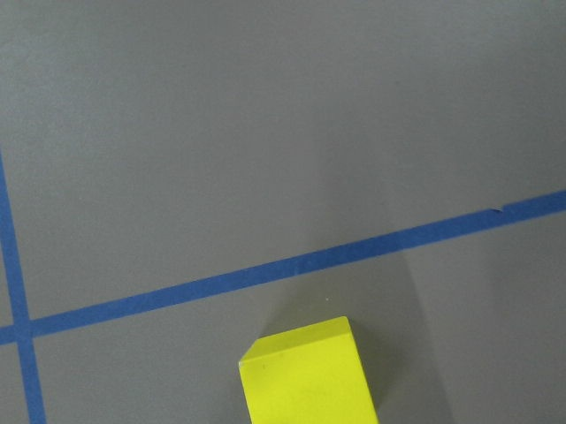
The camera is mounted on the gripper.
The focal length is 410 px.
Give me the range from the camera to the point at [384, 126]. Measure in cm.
22.1 cm
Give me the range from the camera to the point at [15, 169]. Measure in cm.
24.5 cm
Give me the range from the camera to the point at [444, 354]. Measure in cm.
20.8 cm
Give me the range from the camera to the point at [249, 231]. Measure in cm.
22.5 cm
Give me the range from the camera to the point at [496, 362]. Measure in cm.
20.4 cm
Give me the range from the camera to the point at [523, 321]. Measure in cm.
20.5 cm
